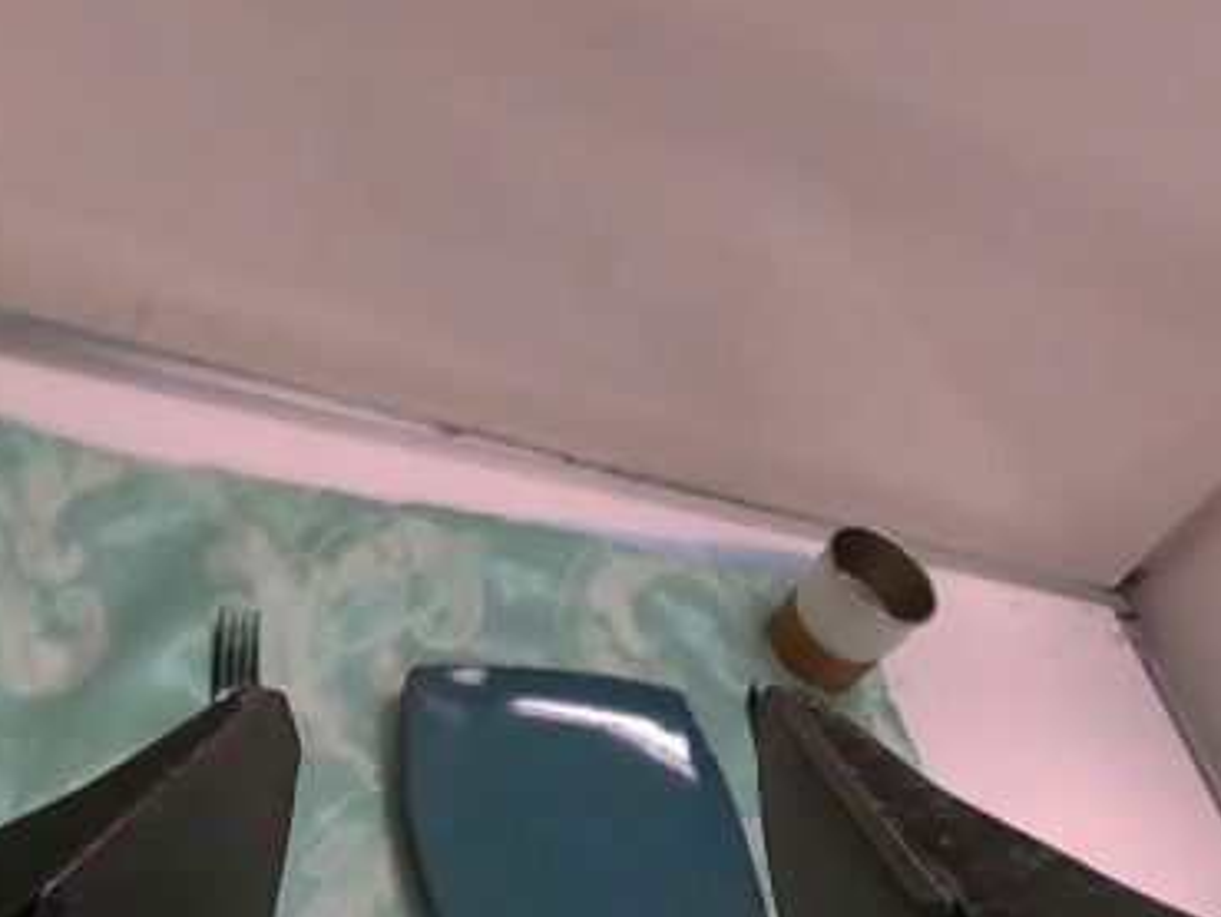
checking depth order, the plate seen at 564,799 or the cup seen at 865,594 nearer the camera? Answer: the plate
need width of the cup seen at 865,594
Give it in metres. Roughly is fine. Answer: 0.07 m
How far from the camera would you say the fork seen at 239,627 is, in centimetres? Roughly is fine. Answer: 62 cm
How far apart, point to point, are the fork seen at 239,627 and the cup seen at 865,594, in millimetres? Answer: 380 mm
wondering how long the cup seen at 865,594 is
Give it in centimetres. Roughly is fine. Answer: 10 cm
